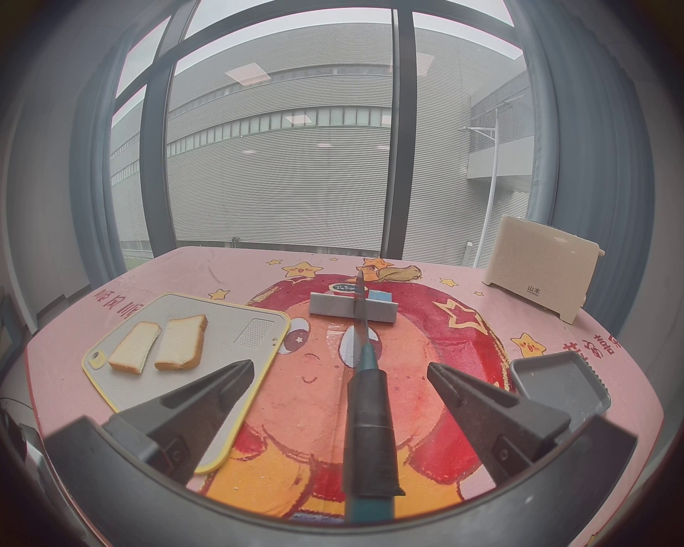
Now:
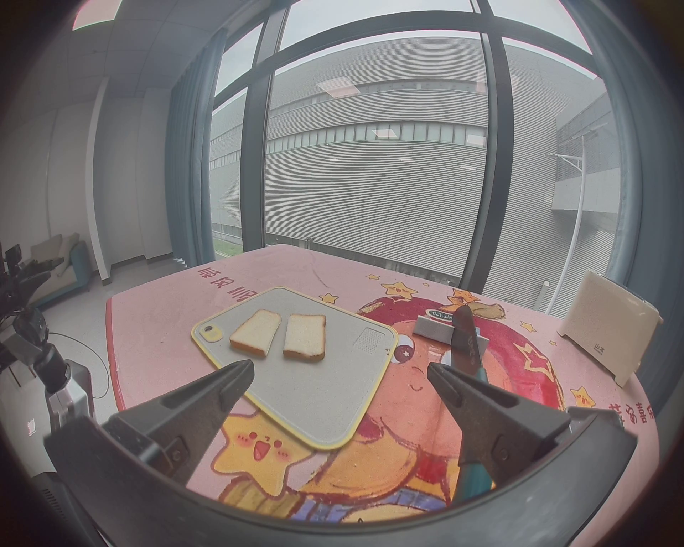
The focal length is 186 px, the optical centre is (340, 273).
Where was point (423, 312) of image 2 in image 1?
[326, 288]
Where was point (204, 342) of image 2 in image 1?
[91, 370]
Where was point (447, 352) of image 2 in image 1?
[350, 327]
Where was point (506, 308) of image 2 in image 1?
[422, 268]
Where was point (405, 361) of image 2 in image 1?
[297, 349]
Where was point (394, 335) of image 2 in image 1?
[286, 320]
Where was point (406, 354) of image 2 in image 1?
[299, 340]
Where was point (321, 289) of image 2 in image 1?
[213, 286]
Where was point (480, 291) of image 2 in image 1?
[398, 258]
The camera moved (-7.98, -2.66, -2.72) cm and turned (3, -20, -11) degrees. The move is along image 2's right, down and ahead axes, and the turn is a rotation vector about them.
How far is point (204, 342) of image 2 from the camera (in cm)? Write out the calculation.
Match in image 1: (91, 370)
Lens distortion: too large to triangulate
Depth by eye: about 20.8 cm
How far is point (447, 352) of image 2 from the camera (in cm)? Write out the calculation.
Match in image 1: (350, 327)
Lens distortion: too large to triangulate
Depth by eye: about 23.5 cm
